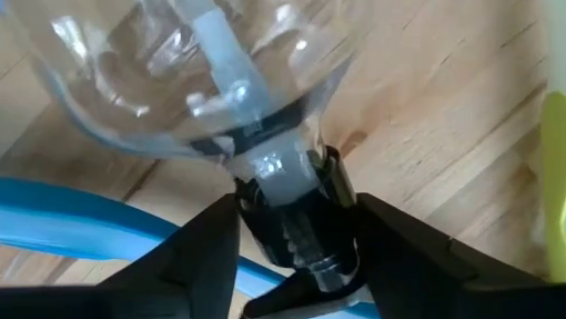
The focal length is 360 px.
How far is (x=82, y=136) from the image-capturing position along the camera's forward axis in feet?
0.400

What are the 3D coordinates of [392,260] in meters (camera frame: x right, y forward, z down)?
(0.024, 0.081, 0.022)

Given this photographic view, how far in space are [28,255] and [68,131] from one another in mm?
53

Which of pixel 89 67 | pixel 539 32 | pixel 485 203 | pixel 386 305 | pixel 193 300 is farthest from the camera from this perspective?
pixel 485 203

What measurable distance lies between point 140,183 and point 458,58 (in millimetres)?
124

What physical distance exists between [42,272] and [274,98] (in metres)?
0.121

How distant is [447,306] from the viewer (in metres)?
0.062

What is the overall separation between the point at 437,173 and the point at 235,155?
0.093 meters

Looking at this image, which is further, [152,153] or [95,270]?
[95,270]

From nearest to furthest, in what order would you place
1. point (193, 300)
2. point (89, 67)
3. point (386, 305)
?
point (193, 300) < point (386, 305) < point (89, 67)

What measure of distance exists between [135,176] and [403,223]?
0.093 meters

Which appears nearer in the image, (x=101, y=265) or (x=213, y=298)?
(x=213, y=298)

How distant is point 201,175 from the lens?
0.132 metres

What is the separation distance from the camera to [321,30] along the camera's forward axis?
0.116m

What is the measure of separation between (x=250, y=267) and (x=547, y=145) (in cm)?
11.9

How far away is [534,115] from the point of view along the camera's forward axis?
14.1 cm

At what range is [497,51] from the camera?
0.131 meters

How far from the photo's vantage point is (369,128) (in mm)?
135

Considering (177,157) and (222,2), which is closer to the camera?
(222,2)

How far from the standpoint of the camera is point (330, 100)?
0.128 meters

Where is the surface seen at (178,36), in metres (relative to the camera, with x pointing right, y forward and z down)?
(-0.031, 0.103, -0.036)

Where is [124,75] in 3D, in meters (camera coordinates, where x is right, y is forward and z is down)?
(-0.049, 0.108, -0.026)

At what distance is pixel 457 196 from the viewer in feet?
0.489
